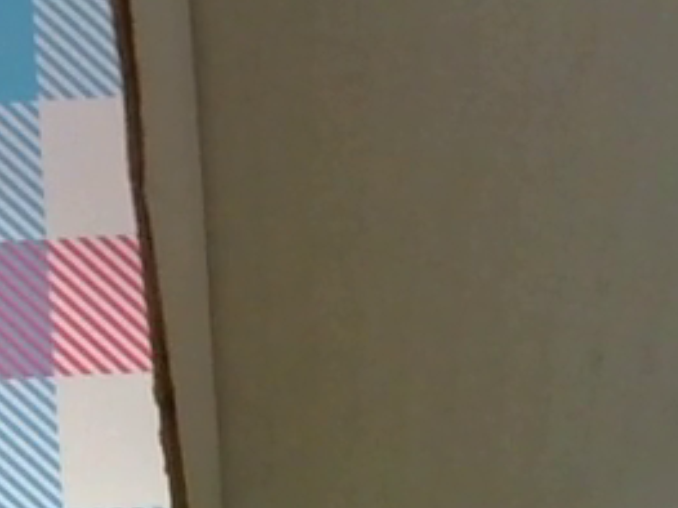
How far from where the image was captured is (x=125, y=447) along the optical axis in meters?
0.639

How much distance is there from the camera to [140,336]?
63.6 cm

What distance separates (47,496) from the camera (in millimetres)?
635

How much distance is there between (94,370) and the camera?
0.633m

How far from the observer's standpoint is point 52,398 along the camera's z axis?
631 mm

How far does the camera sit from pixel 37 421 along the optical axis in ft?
2.069
